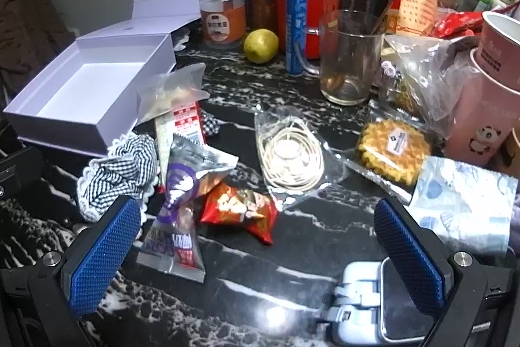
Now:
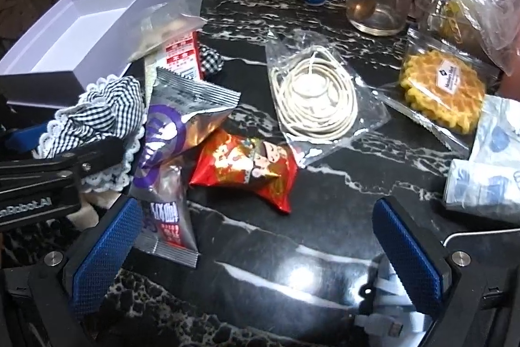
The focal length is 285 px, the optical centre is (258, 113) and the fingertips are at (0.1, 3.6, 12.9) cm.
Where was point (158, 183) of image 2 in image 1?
[178, 220]
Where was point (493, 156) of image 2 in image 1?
[429, 202]
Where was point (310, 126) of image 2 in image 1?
[287, 181]
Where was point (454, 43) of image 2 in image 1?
[407, 110]
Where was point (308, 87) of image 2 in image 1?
[286, 151]
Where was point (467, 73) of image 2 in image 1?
[414, 137]
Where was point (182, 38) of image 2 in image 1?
[187, 105]
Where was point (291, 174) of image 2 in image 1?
[273, 216]
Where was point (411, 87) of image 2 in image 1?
[366, 151]
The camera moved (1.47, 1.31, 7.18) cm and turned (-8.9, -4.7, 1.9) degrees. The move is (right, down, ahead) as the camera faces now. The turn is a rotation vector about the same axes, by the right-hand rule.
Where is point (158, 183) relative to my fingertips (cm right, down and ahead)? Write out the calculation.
Match in image 1: (178, 220)
Lens distortion: large, but it has little effect on this depth
With the camera's turn undone = (178, 220) rotated by (8.9, 4.7, -1.9) degrees = (208, 172)
Parallax in x = 208 − 158 = 50 px
Pixels from centre = 208 − 258 = -50 px
Depth = (focal length × move right − pixels from centre × move ahead) ÷ parallax = (285 × 1.47 − (-50) × 7.18) ÷ 50 = (418.95 − (-359)) ÷ 50 = 777.95 ÷ 50 = 15.6 cm
Right of the camera ≈ -5.8 cm
Down from the camera ≈ 4.1 cm
Offset = (right, down, depth) − fingertips = (-5.8, 4.1, 15.6) − (0.1, 3.6, 12.9) = (-5.9, 0.5, 2.7) cm
Would closing now pinch that exact spot? no
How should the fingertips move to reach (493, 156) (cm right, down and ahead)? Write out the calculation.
Match in image 1: (429, 202)
Lens distortion: too large to triangulate
Depth ≈ 15.0 cm
Right of the camera ≈ 16.9 cm
Down from the camera ≈ 3.1 cm
Offset = (right, down, depth) − fingertips = (16.9, 3.1, 15.0) − (0.1, 3.6, 12.9) = (16.8, -0.5, 2.1) cm
Would closing now pinch that exact spot? no
